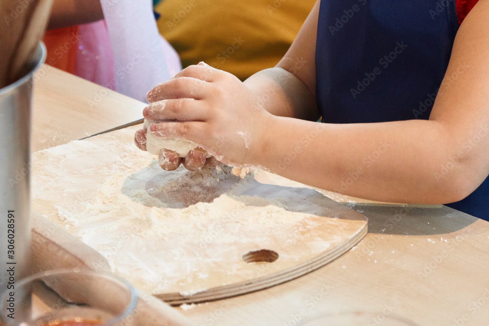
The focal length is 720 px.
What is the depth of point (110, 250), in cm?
57.5
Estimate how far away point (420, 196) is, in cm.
63.7
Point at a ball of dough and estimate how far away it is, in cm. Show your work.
Position in the image: (167, 143)
Endpoints: (146, 137), (210, 155)
Size in pixels = sqrt((210 - 146)^2 + (155 - 137)^2) = 66 px
Actual size: about 6.0 cm
Distance = focal length * actual size / size in pixels = 720 * 6.0 / 66 = 65.5 cm
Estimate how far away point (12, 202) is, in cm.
44.0
